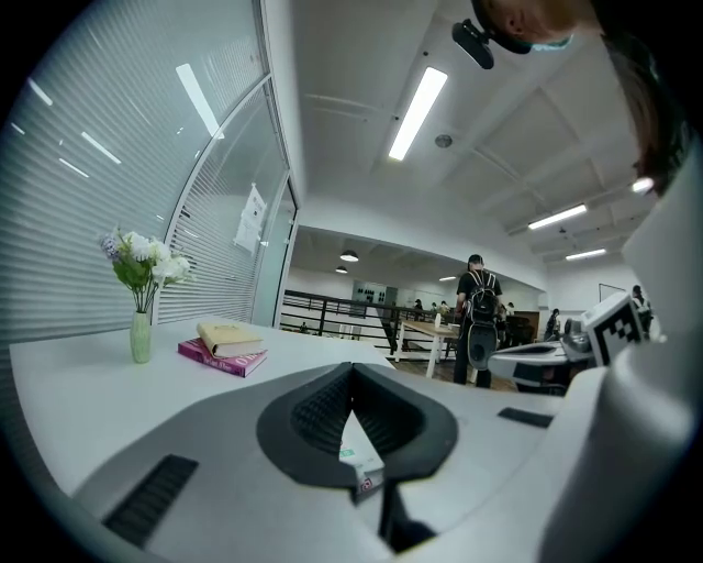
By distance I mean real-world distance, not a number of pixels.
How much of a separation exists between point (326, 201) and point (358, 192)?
63.3 cm

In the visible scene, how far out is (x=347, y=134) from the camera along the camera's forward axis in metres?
2.160

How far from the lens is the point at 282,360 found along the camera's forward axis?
52.2cm

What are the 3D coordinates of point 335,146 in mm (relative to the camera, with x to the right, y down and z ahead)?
(-261, -2368, 2417)

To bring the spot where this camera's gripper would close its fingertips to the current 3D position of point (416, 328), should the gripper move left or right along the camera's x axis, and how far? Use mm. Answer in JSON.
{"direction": "right", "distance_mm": 923}

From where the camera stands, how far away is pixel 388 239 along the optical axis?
2.927 m

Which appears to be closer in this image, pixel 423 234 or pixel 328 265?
pixel 423 234

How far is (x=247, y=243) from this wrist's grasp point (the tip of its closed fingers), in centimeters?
143.3

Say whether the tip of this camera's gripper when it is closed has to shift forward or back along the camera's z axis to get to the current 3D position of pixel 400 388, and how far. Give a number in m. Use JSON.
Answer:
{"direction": "back", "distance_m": 0.044}

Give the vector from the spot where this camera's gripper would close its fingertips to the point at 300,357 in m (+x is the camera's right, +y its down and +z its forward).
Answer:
(-0.195, 0.228, 0.464)

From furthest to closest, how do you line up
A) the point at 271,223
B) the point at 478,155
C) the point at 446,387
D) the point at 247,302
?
the point at 478,155, the point at 271,223, the point at 247,302, the point at 446,387

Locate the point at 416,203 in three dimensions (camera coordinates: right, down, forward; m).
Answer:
(1.344, -1.595, 3.057)

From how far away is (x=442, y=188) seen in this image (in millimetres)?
3109

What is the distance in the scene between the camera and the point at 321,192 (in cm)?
281.4

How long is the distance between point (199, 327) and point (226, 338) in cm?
17.2

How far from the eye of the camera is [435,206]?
10.219 ft

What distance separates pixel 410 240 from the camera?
9.791 feet

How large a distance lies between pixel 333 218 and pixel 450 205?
2629 mm

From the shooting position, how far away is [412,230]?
300.5 centimetres

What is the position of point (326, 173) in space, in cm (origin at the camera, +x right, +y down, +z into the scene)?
(-45.8, -210.5, 284.3)

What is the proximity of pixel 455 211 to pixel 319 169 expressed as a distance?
3025 mm

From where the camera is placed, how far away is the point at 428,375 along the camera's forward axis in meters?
1.823

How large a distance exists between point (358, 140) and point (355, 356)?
3.103 m

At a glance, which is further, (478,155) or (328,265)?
(328,265)

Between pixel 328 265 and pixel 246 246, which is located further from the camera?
pixel 328 265

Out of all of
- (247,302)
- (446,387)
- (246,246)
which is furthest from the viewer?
(247,302)

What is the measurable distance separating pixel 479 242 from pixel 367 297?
3.057 m
